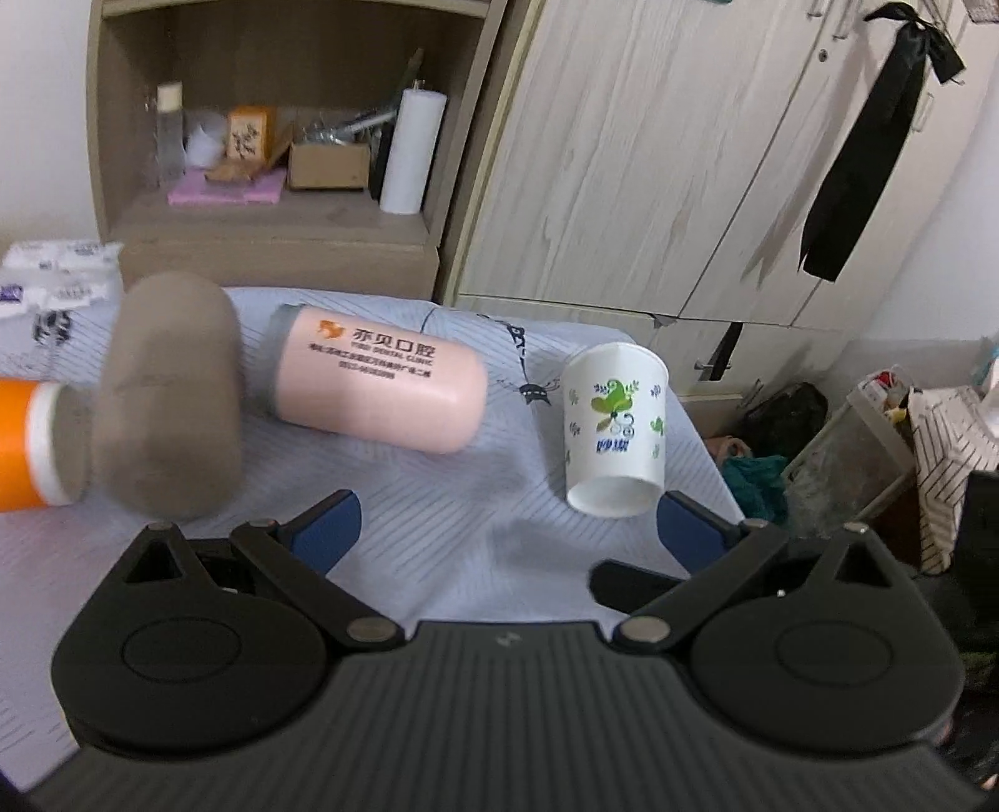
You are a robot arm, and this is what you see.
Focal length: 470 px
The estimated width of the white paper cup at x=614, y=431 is 58 millimeters.
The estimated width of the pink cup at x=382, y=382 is 60 millimeters.
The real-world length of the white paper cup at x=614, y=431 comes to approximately 101 millimeters.
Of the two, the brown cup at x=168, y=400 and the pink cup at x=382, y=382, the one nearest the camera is the brown cup.
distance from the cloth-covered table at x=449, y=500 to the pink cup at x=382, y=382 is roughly 71 millimeters
